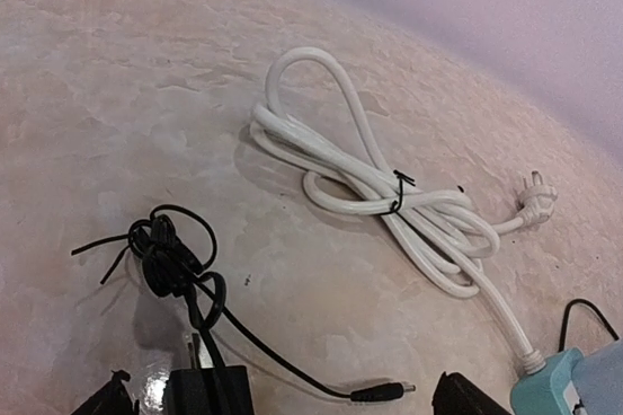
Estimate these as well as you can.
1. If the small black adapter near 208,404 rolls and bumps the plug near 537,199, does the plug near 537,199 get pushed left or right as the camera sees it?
Right.
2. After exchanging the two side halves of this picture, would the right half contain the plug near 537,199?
No.
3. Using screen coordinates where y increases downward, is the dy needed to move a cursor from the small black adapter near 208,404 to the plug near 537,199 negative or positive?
Negative.
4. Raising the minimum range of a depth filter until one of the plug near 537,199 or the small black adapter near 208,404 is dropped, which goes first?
The small black adapter.
